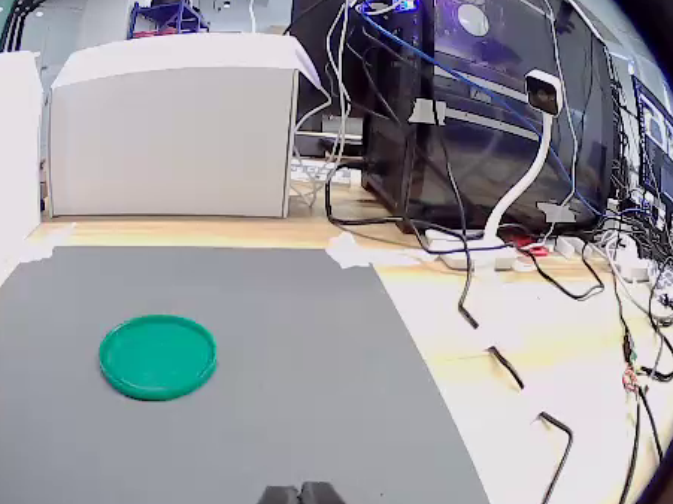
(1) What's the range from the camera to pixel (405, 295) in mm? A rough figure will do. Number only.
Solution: 377
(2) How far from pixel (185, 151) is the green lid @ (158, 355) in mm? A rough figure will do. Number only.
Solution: 295
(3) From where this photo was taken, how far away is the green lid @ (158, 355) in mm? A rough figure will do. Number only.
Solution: 258
